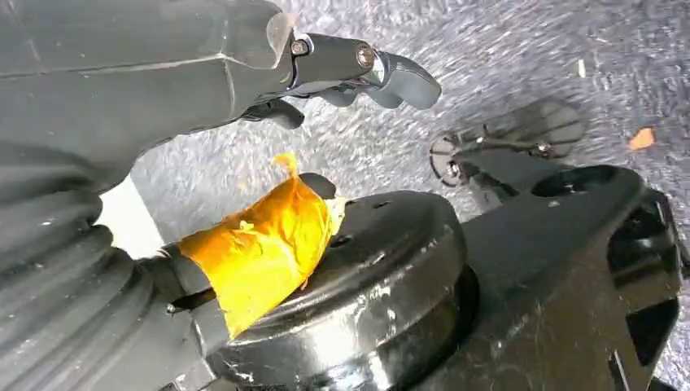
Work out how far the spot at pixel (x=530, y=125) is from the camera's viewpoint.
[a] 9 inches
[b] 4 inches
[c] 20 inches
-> [c] 20 inches
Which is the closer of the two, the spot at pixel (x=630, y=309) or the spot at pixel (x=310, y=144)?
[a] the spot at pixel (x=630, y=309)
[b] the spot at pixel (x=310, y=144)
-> [a] the spot at pixel (x=630, y=309)
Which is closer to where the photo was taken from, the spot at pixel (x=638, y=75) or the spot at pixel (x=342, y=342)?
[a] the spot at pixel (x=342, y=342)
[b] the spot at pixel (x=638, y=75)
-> [a] the spot at pixel (x=342, y=342)
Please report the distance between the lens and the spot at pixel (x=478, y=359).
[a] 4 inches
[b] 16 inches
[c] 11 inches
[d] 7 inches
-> [a] 4 inches
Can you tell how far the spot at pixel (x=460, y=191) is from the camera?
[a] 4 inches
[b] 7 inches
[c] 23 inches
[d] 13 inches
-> [c] 23 inches
